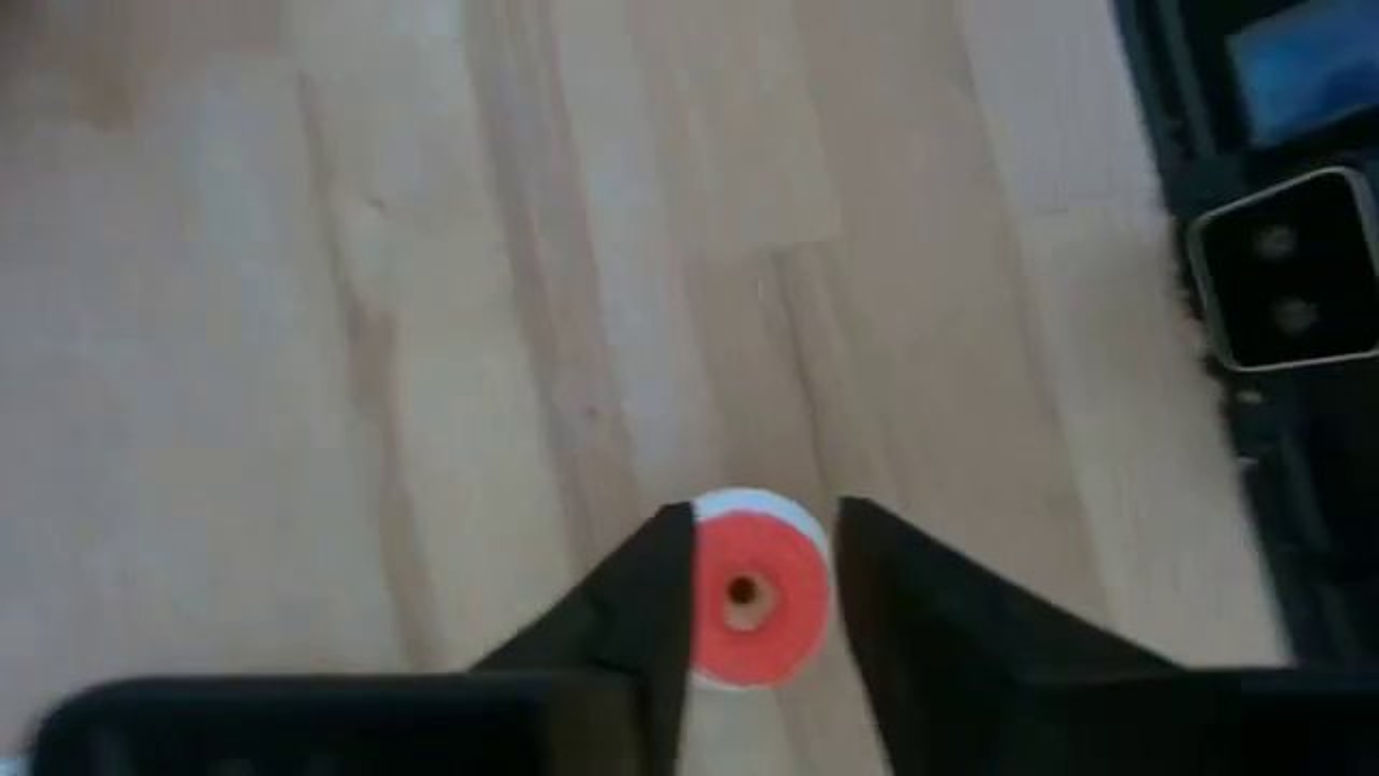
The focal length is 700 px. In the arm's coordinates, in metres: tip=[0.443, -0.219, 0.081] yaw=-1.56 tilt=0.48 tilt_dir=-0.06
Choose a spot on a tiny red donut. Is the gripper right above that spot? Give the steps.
Tiny red donut: at (755, 546)
Going straight down, the gripper lands at: (727, 505)
Offset right in the image ≈ 0.006 m
Offset up in the image ≈ -0.009 m
Image right, in the arm's axes = (cos(yaw), sin(yaw)) = (cos(-1.56), sin(-1.56)) = (0.011, -1.000)
Image up, in the arm's axes = (-sin(yaw), cos(yaw)) = (1.000, 0.011)
Move = offset right * image right + offset up * image up = 0.006 * (0.011, -1.000) + (-0.009) * (1.000, 0.011) = (-0.009, -0.006) m
Target = tip + move = (0.443, -0.219) + (-0.009, -0.006) = (0.434, -0.225) m
Distance to move = sqrt((-0.009)^2 + (-0.006)^2) = 0.011 m
Lined up (within 0.02 m)? 0.011 < 0.02, so yes
